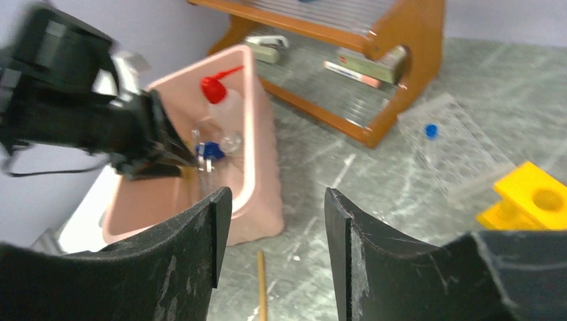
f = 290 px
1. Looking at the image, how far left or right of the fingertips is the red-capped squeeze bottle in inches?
Left: 3.7 inches
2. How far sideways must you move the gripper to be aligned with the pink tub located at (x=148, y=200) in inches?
Left: 7.9 inches
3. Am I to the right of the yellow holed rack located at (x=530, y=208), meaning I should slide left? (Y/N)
N
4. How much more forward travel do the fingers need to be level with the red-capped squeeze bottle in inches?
10.7 inches
